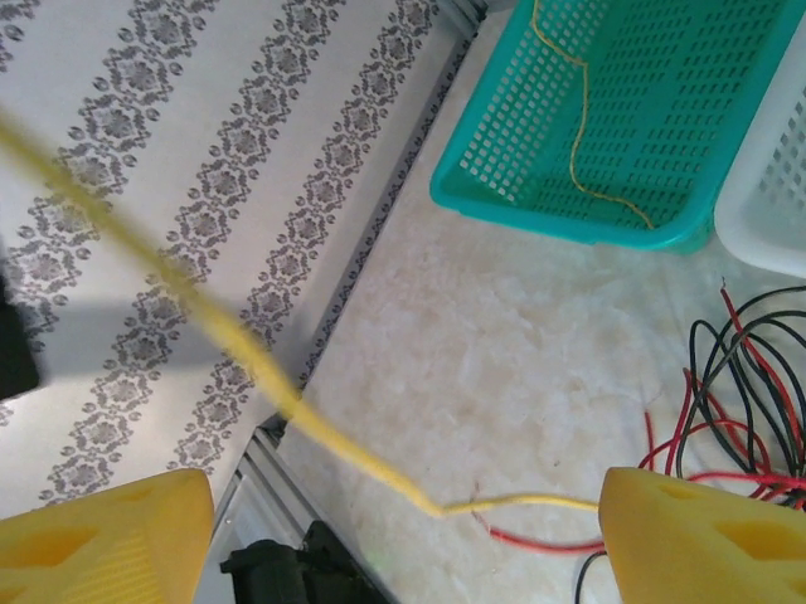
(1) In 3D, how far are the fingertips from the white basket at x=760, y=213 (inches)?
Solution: 12.0in
